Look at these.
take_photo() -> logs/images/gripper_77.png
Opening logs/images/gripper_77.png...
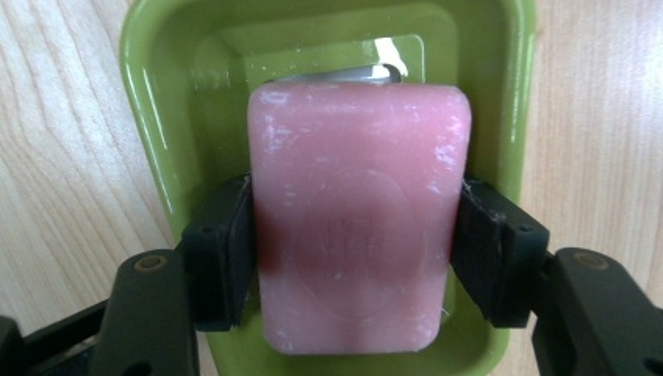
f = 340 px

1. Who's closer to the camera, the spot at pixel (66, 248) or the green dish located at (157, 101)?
The closer one is the green dish located at (157, 101).
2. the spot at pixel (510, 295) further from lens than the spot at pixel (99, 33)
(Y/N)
N
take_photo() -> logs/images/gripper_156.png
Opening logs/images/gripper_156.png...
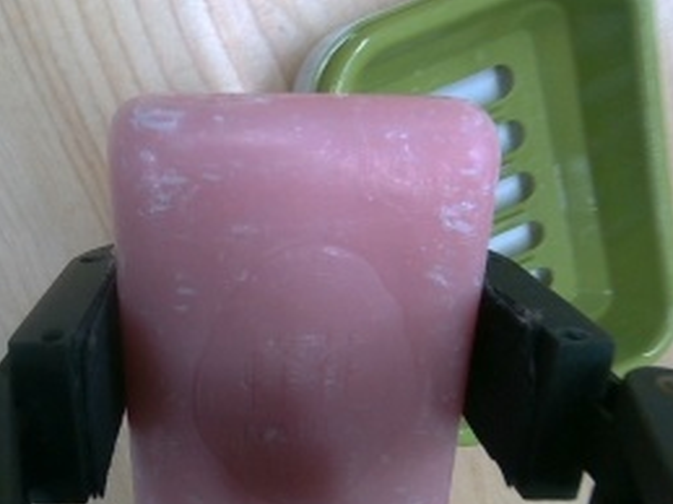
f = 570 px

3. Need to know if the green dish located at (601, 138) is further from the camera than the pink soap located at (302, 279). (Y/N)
Y
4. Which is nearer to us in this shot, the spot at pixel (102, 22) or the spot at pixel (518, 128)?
The spot at pixel (102, 22) is in front.
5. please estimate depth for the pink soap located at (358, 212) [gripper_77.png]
About 7.7cm.
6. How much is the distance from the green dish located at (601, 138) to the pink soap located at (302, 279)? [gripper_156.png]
Straight line: 13.8cm.
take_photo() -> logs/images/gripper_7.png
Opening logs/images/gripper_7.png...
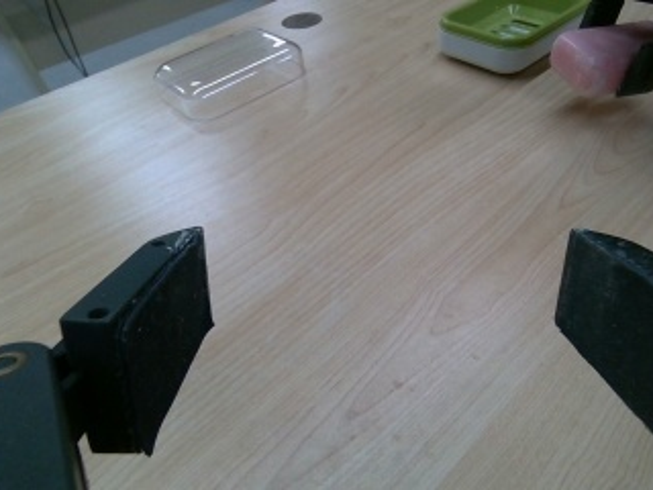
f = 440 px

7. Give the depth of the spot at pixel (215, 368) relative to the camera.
I'd estimate 23.7cm.
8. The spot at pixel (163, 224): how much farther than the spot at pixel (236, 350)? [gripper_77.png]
I'd say 3.7cm.
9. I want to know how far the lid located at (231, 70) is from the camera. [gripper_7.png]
About 42.3cm.
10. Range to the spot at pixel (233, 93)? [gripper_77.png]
10.1cm or so.
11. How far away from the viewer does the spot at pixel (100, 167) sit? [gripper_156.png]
That's 15.7cm.
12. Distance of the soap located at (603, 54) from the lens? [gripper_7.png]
29.8cm.
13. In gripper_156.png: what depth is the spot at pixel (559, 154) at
I'd estimate 19.2cm.
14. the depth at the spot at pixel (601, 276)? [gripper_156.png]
It's roughly 20.4cm from the lens.
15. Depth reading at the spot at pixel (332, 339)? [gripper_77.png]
I'd say 8.8cm.
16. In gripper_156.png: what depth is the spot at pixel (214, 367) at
Roughly 7.7cm from the viewpoint.
